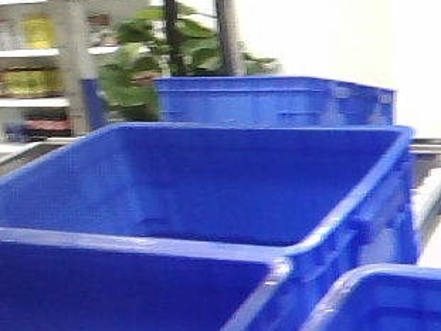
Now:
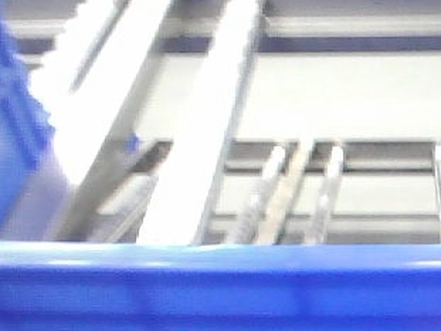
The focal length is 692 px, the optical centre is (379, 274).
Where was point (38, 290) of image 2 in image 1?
out of view
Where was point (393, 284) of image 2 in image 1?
out of view
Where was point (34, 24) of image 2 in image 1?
hidden
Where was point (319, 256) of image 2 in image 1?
out of view
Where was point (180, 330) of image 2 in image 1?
out of view
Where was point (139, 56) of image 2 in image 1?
out of view
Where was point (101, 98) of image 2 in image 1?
out of view
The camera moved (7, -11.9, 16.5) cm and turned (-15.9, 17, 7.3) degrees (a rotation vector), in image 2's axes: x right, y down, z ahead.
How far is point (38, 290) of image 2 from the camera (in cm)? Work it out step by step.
Same point in image 1: out of view, so can't triangulate
Depth by eye ≈ 29.1 cm
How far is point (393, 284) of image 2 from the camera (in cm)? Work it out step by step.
Same point in image 1: out of view, so can't triangulate
Depth by eye ≈ 28.1 cm
